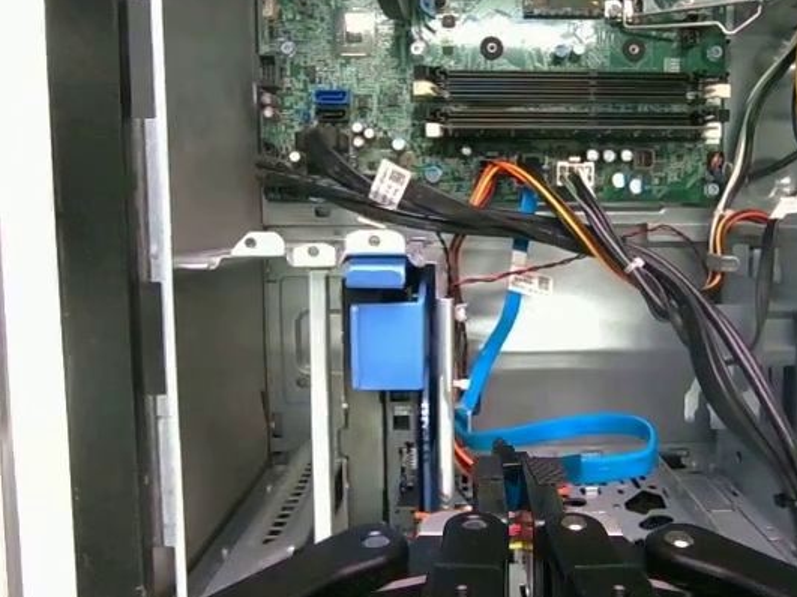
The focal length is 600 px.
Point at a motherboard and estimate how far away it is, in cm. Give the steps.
Pixel: (443, 29)
Edges: (258, 46), (725, 46)
Size in pixels = 725 − 258 = 467 px
Real size ≈ 24.5 cm
Depth = focal length × real size ÷ size in pixels = 600 × 24.5 ÷ 467 = 31.5 cm
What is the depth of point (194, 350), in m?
0.229
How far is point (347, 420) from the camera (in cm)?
18.4
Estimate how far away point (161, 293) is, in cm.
16.4
